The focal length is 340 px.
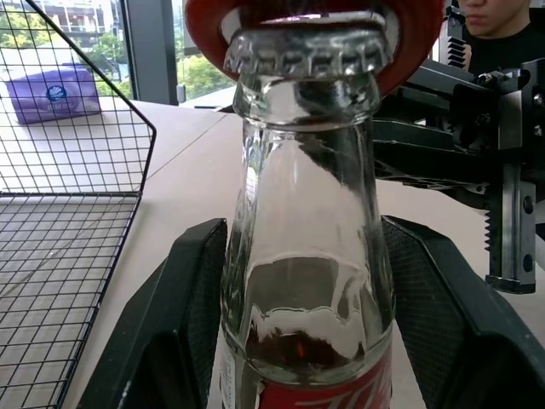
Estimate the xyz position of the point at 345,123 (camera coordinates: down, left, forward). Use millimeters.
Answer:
(-16, -15, 68)

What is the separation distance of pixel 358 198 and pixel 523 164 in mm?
82

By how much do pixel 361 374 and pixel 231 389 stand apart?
0.111ft

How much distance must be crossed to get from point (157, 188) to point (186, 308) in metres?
0.289

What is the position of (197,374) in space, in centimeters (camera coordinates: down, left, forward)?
(3.5, 1.5, 6.9)

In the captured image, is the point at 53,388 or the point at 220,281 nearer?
the point at 220,281

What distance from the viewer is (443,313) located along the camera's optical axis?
65mm

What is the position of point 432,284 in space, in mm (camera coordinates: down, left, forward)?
(16, -33, 69)

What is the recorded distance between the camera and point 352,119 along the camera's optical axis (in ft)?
0.224

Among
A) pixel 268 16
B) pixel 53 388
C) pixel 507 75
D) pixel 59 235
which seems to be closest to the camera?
pixel 268 16

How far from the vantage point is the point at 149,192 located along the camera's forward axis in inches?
12.85

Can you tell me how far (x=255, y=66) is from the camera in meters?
0.067

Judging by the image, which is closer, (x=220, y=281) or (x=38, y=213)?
(x=220, y=281)

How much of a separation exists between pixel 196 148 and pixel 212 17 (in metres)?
0.382

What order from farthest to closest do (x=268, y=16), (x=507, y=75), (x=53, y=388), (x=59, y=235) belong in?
(x=59, y=235) > (x=53, y=388) > (x=507, y=75) > (x=268, y=16)

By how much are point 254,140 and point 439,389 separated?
65 mm

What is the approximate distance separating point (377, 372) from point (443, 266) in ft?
0.096

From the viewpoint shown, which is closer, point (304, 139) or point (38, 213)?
point (304, 139)

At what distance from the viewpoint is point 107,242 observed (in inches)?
10.36

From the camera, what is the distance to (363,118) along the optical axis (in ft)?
0.229

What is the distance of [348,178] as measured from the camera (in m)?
0.072

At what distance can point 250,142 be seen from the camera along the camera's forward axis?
75 mm

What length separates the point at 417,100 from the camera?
0.401ft
